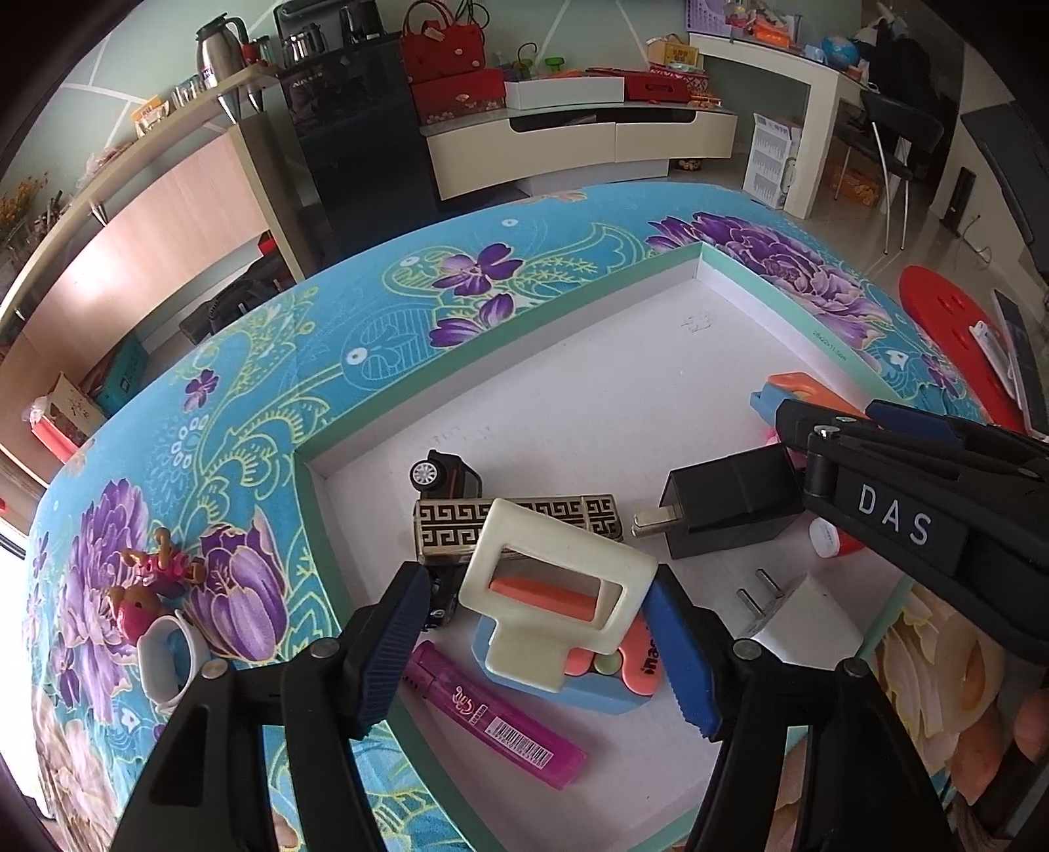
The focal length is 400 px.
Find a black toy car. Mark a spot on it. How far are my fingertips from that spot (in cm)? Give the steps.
Where the fingertips would meet: at (531, 567), depth ≈ 13.1 cm
Black toy car: at (446, 476), depth ≈ 15.9 cm
Forward = object depth - fingertip depth = 15.9 - 13.1 = 2.8 cm
Right of the fingertips ≈ -3.4 cm
Down from the fingertips ≈ -2.9 cm
Straight-line distance = √(forward² + right² + down²) = √(2.8² + (-3.4)² + (-2.9)²) = 5.3 cm
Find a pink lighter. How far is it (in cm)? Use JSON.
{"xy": [505, 728], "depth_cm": 12.7}
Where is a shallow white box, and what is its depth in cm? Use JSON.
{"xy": [591, 407], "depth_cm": 20.7}
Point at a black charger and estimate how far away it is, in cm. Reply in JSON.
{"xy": [728, 502], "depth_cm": 13.3}
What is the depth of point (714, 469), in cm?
14.0
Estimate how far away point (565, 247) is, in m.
0.280
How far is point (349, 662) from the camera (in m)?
0.070
